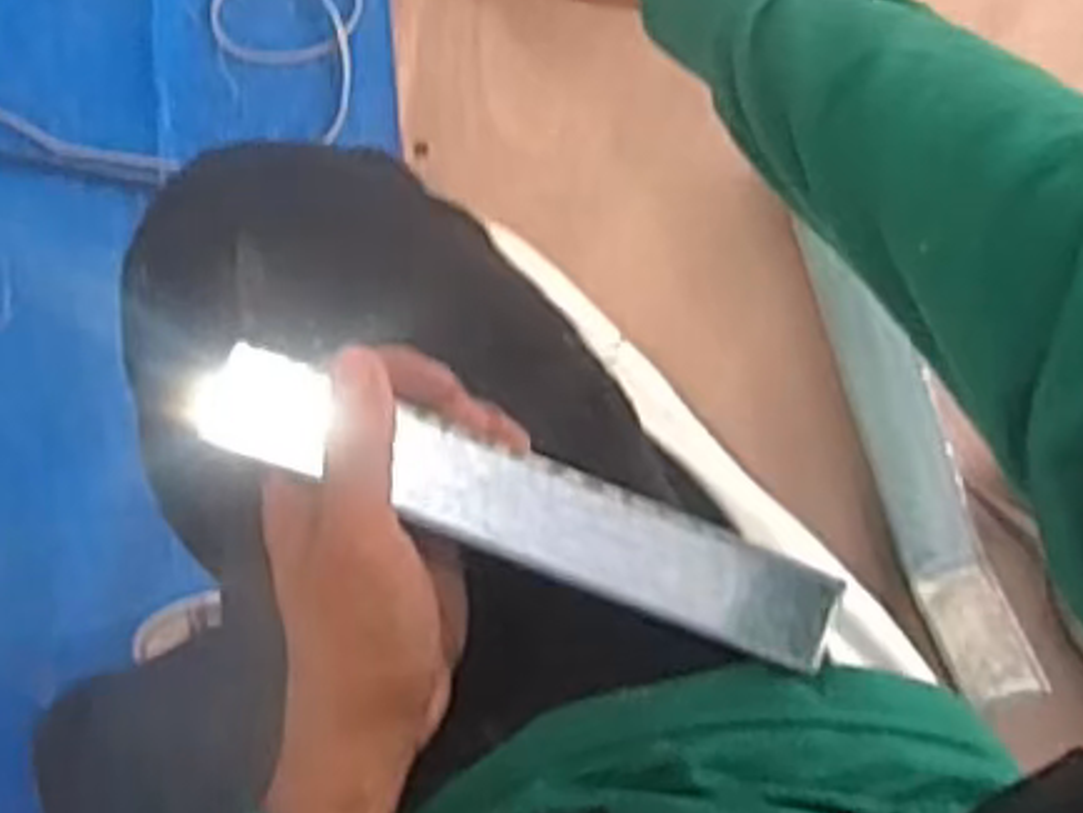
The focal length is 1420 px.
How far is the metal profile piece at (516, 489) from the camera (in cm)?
49.7
